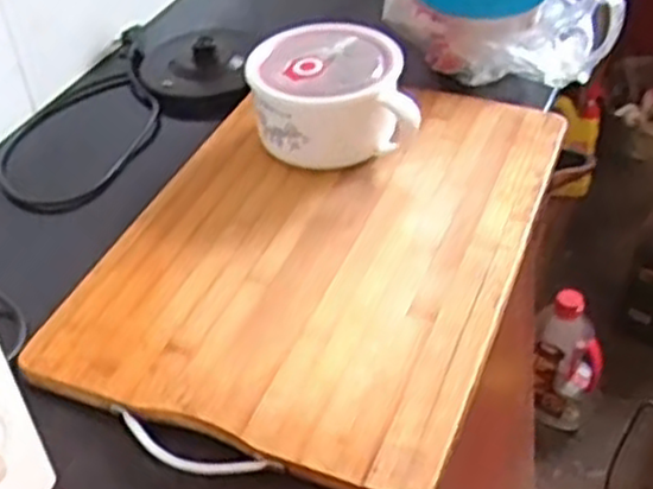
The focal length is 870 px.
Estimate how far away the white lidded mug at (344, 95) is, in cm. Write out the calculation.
Edges: (253, 106), (419, 107)
Physical span ≈ 15.3 cm
Apparent span = √((419 - 253)² + (107 - 106)²) = 166 px
Depth = focal length · physical span / apparent span = 870 · 15.3 / 166 = 80.2 cm
